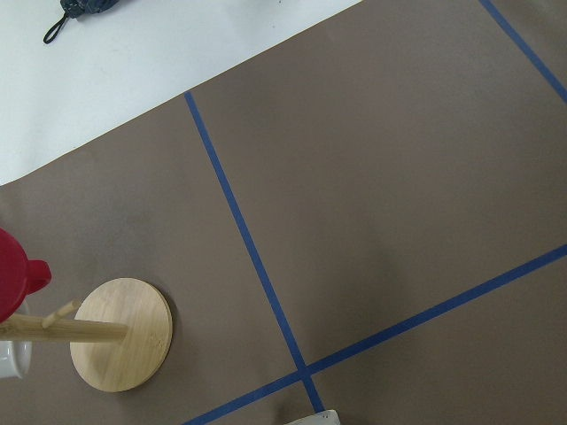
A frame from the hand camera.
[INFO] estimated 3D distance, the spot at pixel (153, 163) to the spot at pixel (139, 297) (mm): 182
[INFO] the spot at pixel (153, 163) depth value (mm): 559
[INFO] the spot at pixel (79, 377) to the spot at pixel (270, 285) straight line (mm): 257
